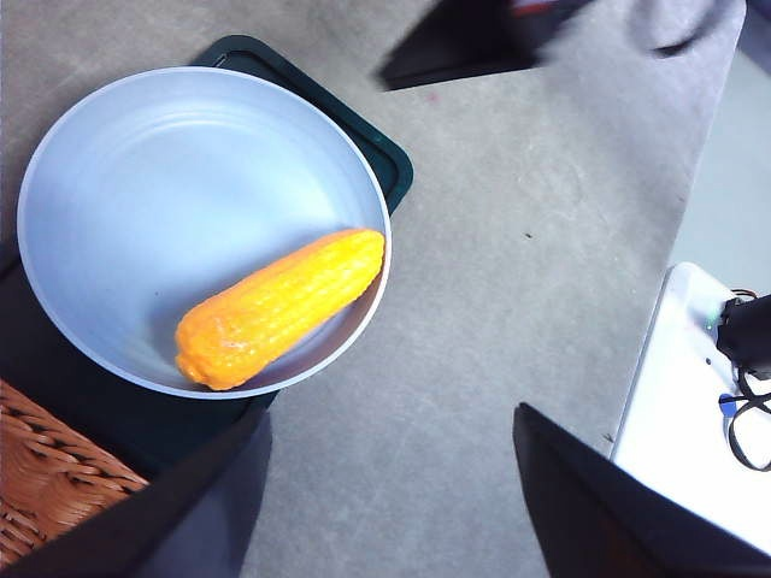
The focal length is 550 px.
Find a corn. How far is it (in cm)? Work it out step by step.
Position in the image: (280, 308)
Edge pixels: (182, 370), (380, 232)
Apparent span = √((380 − 182)² + (370 − 232)²) = 241 px
Real span ≈ 13.1 cm
Depth = focal length × real span / apparent span = 550 × 13.1 / 241 = 29.9 cm
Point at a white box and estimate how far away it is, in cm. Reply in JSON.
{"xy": [687, 385], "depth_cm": 44.7}
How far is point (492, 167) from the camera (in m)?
0.440
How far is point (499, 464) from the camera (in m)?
0.364
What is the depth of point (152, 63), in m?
0.360
